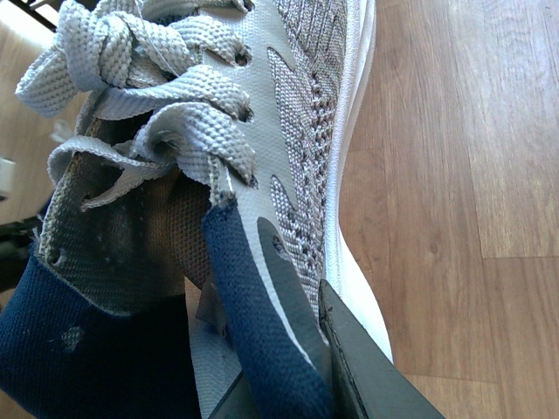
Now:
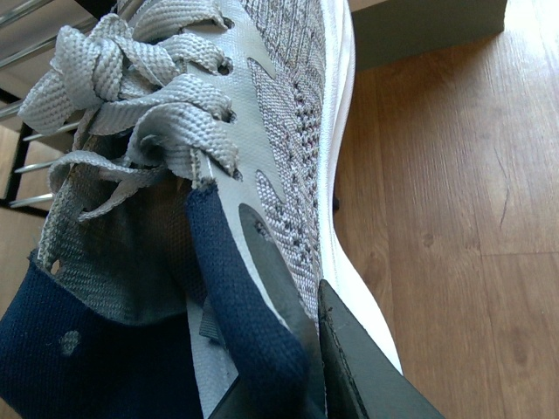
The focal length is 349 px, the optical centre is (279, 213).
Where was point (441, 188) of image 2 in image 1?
[442, 188]
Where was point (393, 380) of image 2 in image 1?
on the gripper
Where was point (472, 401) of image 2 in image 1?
[472, 411]
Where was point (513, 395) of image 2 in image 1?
[515, 405]
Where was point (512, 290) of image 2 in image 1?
[515, 294]
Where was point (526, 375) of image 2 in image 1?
[529, 384]
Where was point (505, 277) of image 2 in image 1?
[508, 281]
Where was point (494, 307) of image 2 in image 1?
[497, 312]
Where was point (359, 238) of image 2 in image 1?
[357, 239]
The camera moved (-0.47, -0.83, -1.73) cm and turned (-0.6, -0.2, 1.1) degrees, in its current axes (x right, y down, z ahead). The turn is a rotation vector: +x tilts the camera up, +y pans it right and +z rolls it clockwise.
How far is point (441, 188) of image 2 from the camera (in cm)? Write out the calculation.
Match in image 1: (442, 188)
Lens distortion: small
With the camera's turn undone = (442, 188) rotated by (0.6, 0.2, -1.1) degrees = (443, 181)
Parallax in y = 181 − 188 = -7 px, too small to triangulate
Depth by eye ≈ 50.3 cm
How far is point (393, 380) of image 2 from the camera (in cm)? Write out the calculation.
Match in image 1: it moves with the camera, so can't triangulate
Depth by eye ≈ 6.3 cm
